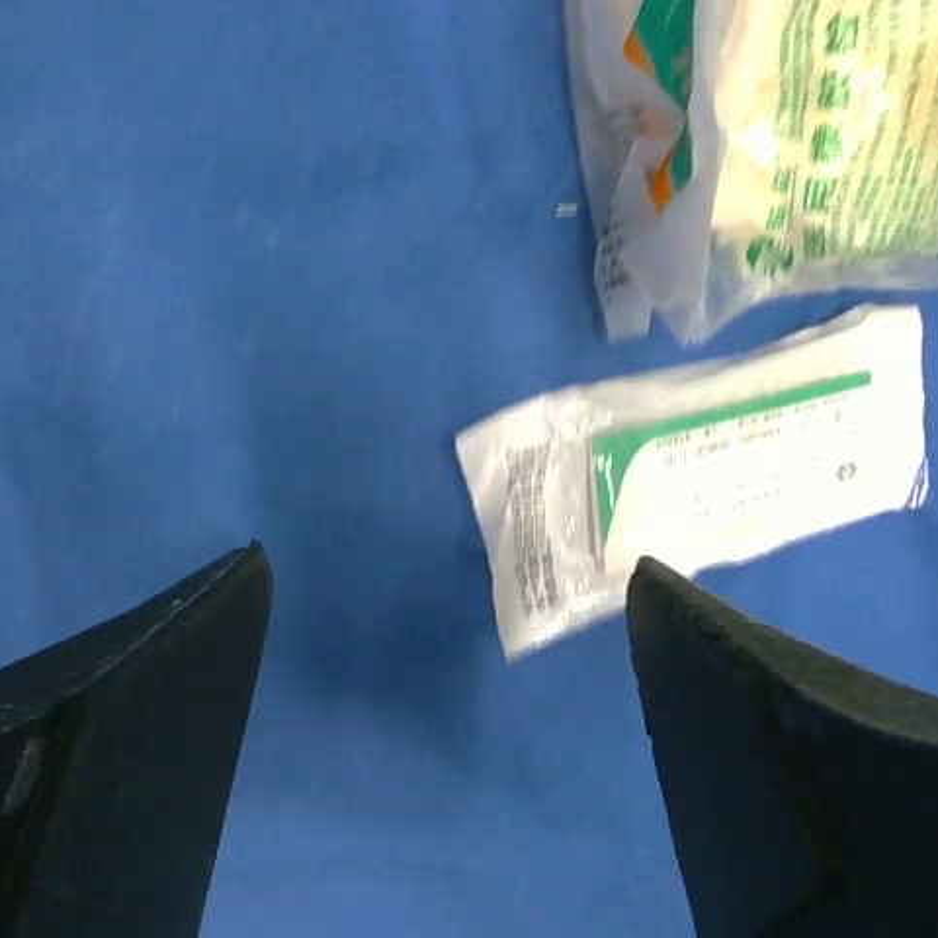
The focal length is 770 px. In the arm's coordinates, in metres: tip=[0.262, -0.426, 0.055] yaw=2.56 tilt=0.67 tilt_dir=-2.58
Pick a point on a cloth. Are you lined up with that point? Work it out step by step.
Cloth: pixel (196, 268)
Spot straight below the gripper: (409, 527)
Gap right in the picture ≈ -0.041 m
Gap up in the picture ≈ 0.057 m
Picture right, in the arm's axes = (cos(yaw), sin(yaw)) = (cos(2.56), sin(2.56)) = (-0.836, 0.549)
Picture up, in the arm's axes = (-sin(yaw), cos(yaw)) = (-0.549, -0.836)
Move = gap right × picture right + gap up × picture up = -0.041 × (-0.836, 0.549) + 0.057 × (-0.549, -0.836) = (0.003, -0.070) m
New position = tip + move = (0.262, -0.426) + (0.003, -0.070) = (0.265, -0.496) m
Length of the move = √(0.003² + (-0.070)²) = 0.070 m
Lined up (within 0.02 m)? 0.070 ≥ 0.02, so no
